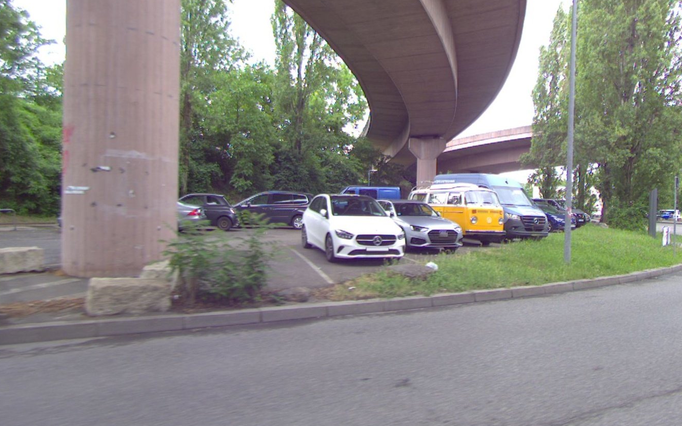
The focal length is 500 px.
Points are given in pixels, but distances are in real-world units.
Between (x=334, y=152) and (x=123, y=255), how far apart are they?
39.5 metres

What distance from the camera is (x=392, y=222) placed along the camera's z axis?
11769 mm

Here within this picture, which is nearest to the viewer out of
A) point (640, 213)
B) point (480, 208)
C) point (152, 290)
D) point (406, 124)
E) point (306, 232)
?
point (152, 290)

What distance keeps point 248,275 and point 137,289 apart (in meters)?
1.57

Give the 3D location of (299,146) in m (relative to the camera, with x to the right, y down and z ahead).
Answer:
(-3.24, -5.01, 40.11)

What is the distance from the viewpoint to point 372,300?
841 cm

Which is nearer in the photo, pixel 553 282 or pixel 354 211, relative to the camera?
pixel 553 282

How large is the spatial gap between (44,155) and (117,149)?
19500mm

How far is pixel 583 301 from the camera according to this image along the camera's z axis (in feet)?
29.9

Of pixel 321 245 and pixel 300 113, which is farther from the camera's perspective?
pixel 300 113

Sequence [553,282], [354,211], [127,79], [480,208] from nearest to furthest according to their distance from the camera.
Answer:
[127,79], [553,282], [354,211], [480,208]

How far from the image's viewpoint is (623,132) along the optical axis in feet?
109

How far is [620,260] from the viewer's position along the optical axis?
14443 millimetres

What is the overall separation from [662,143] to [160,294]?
36861mm

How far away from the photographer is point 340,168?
1884 inches

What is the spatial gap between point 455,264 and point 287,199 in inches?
537

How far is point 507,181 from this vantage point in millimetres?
19299

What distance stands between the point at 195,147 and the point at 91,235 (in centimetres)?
2656

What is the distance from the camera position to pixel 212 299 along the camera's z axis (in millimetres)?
7606

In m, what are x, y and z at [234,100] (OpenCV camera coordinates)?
(-7.37, -7.52, 35.85)

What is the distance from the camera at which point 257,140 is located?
34872mm

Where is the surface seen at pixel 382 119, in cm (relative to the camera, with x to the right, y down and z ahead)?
(476, -1024, 5729)

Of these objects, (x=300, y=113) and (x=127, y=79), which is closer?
(x=127, y=79)
